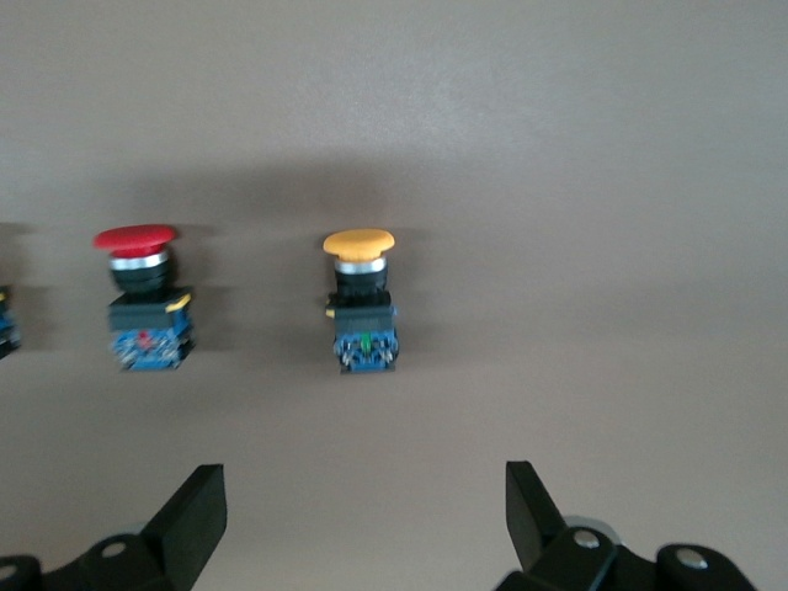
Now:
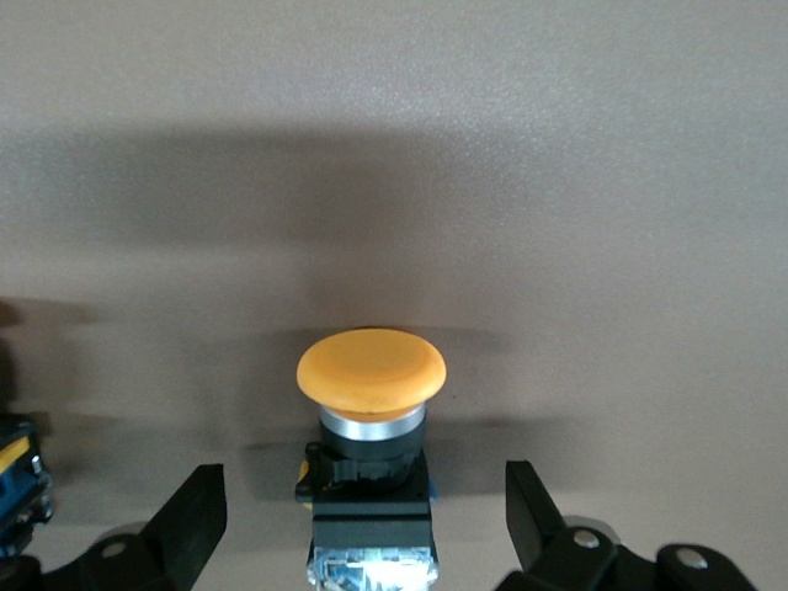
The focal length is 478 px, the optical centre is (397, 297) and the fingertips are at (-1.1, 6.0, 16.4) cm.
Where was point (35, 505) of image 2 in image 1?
[189, 336]
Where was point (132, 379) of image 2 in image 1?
[236, 265]
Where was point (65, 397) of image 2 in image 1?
[202, 276]
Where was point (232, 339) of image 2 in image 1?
[285, 239]
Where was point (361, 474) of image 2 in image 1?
[356, 292]
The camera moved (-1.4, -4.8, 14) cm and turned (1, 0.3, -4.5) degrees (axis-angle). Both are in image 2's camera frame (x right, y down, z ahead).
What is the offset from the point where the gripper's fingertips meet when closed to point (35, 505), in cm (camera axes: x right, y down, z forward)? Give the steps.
Same point in image 1: (189, 336)
Lens distortion: small
With the camera's turn undone = (189, 336) rotated by (-1, -0.3, 4.5) degrees = (183, 328)
Disparity in y = 328 - 505 = -177 px
Pixels from centre = 328 - 297 = 31 px
Depth = (focal length * move down - pixels from centre * move ahead) / disparity = (478 * (-4.8) - 31 * 14) / (-177) = (-2294.4 - 434) / (-177) = -2728.4 / (-177) = 15.4 cm
Right of the camera ≈ -11.8 cm
Down from the camera ≈ 6.8 cm
Offset = (right, down, depth) - fingertips = (-11.8, 6.8, 15.4) - (-1.1, 6.0, 16.4) = (-10.7, 0.8, -1.0) cm
If I closed now, would that point be between the fingertips? no
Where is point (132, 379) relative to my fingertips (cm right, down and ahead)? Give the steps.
Same point in image 1: (236, 265)
Lens distortion: small
With the camera's turn undone = (236, 265) rotated by (-1, -0.3, 4.5) degrees = (236, 261)
Disparity in y = 261 - 379 = -118 px
Pixels from centre = 261 - 297 = -36 px
Depth = (focal length * move down - pixels from centre * move ahead) / disparity = (478 * (-4.8) - (-36) * 14) / (-118) = (-2294.4 - (-504)) / (-118) = -1790.4 / (-118) = 15.2 cm
Right of the camera = (x - centre x) * depth / focal length = (132 - 397) * 15.2 / 478 = -8.4 cm
Down from the camera = (y - centre y) * depth / focal length = (379 - 297) * 15.2 / 478 = 2.6 cm
Offset = (right, down, depth) - fingertips = (-8.4, 2.6, 15.2) - (-1.1, 6.0, 16.4) = (-7.3, -3.4, -1.2) cm
If I closed now, would that point be between the fingertips? no
